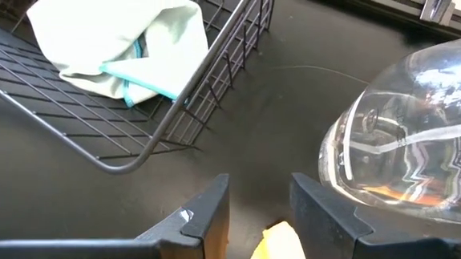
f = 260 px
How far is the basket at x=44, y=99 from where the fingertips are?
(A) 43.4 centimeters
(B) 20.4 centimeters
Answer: (B) 20.4 centimeters
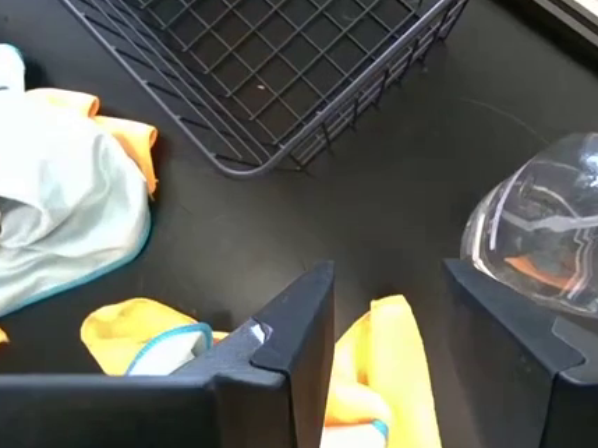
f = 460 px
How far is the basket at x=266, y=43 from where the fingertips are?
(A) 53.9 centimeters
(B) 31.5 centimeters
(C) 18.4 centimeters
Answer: (B) 31.5 centimeters
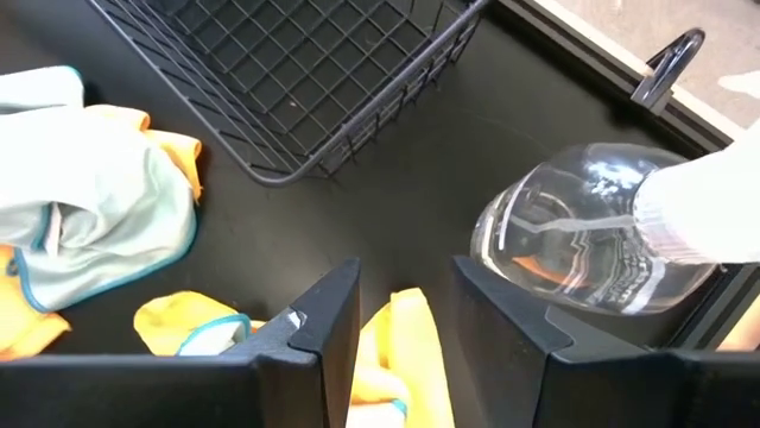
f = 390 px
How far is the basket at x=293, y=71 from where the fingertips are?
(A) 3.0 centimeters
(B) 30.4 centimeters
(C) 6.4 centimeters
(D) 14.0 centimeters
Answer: (B) 30.4 centimeters
